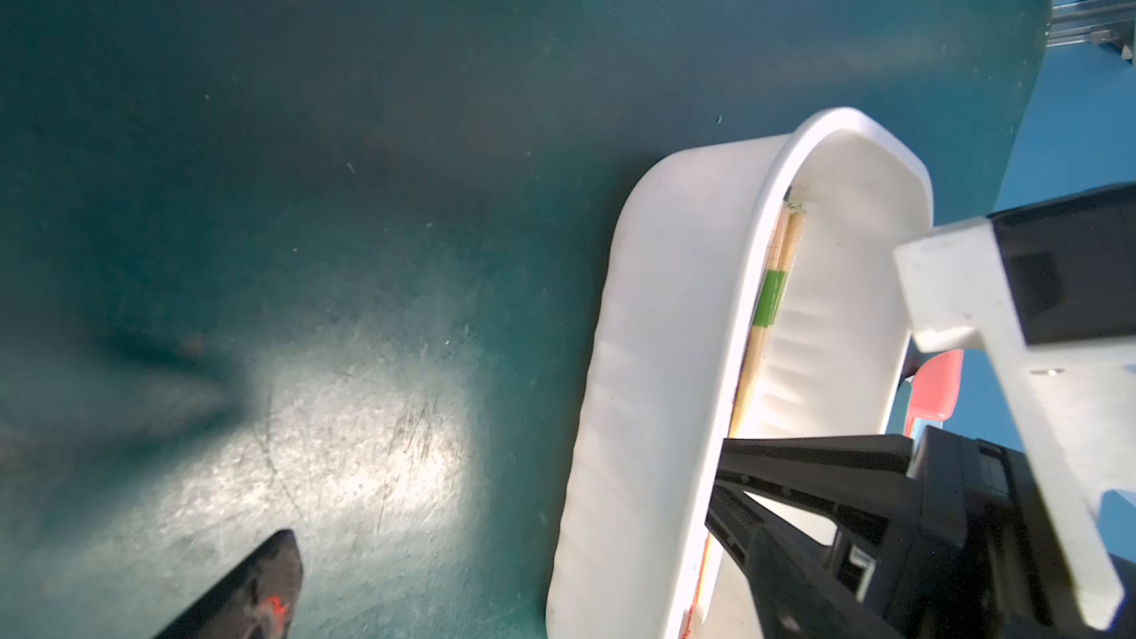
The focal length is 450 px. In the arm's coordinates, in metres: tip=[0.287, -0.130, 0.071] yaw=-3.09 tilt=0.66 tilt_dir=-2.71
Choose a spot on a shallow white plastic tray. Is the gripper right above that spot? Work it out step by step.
Shallow white plastic tray: at (700, 214)
Where the gripper would land: (420, 401)
Offset right in the image ≈ 0.072 m
Offset up in the image ≈ 0.053 m
Image right, in the arm's axes = (cos(yaw), sin(yaw)) = (cos(-3.09), sin(-3.09)) = (-0.999, -0.052)
Image up, in the arm's axes = (-sin(yaw), cos(yaw)) = (0.052, -0.999)
Move = offset right × image right + offset up × image up = 0.072 × (-0.999, -0.052) + 0.053 × (0.052, -0.999) = (-0.069, -0.057) m
New position = tip + move = (0.287, -0.130) + (-0.069, -0.057) = (0.218, -0.187) m
Distance to move = √((-0.069)² + (-0.057)²) = 0.089 m
Lined up (within 0.02 m)? 0.089 ≥ 0.02, so no
